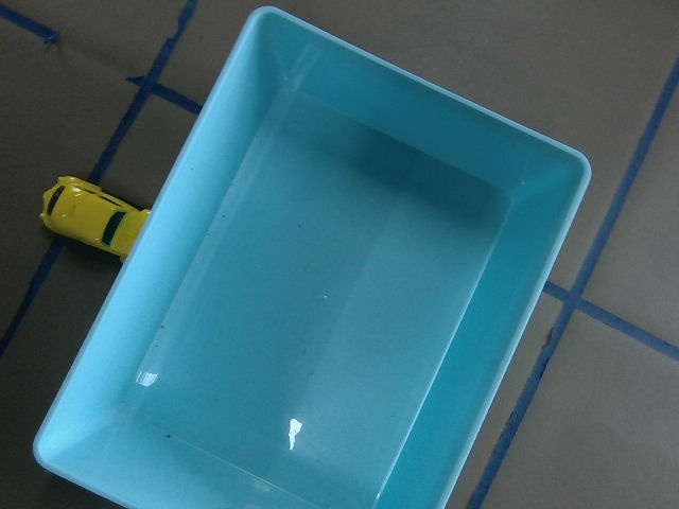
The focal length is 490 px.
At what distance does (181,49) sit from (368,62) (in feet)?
0.613

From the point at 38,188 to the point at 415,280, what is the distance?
32.6 centimetres

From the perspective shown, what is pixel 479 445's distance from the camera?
1.356 ft

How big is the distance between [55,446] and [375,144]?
0.322 meters

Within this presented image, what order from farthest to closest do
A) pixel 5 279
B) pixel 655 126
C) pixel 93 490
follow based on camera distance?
pixel 655 126, pixel 5 279, pixel 93 490

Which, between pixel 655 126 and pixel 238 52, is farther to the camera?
pixel 655 126

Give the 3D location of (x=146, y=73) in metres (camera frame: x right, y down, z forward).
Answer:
(-0.166, -0.154, 0.420)

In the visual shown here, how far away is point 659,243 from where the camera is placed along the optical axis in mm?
429

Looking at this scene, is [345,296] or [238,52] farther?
[345,296]

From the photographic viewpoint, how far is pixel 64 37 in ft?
1.378

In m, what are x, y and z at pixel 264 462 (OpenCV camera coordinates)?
(-0.063, 0.173, 0.405)

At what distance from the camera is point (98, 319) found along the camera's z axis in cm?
30.1

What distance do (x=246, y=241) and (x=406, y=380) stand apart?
7.04 inches

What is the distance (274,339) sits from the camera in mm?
411

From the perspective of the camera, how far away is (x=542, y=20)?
43.7 centimetres

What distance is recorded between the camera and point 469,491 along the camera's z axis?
0.410 metres

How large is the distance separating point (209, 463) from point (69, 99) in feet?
1.068

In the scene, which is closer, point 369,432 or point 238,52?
point 238,52

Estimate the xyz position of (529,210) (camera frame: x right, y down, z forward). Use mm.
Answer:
(151, -34, 391)

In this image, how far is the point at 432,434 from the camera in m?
0.367

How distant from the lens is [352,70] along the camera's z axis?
1.162 feet

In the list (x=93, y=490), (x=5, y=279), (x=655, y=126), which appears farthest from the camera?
(x=655, y=126)

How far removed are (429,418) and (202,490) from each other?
7.00 inches
